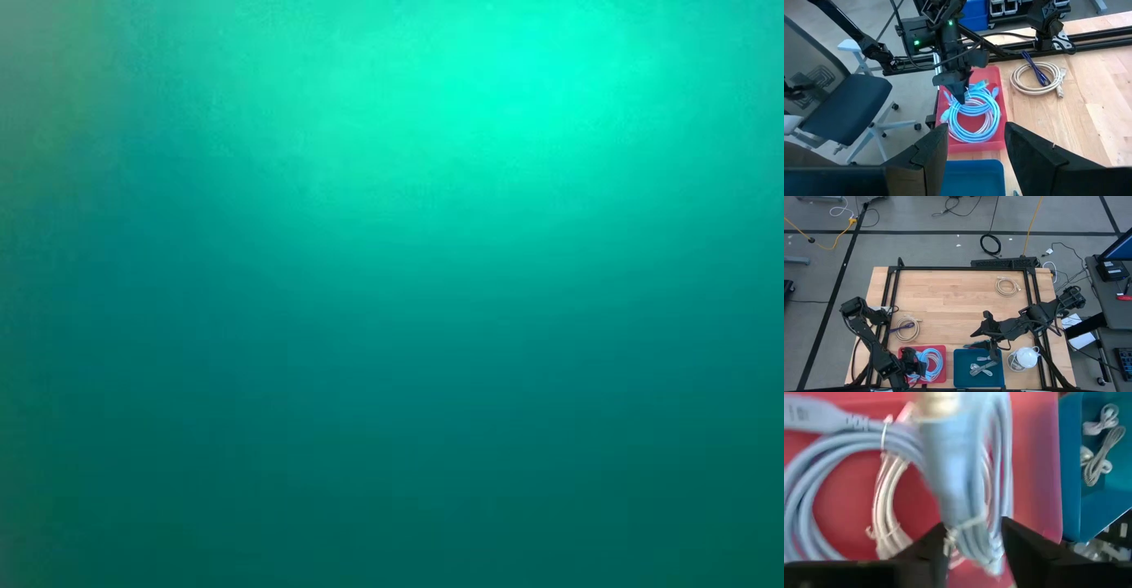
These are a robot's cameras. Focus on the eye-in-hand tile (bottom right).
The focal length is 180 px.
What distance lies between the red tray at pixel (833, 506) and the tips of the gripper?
The red tray at pixel (833, 506) is 4.4 in away.
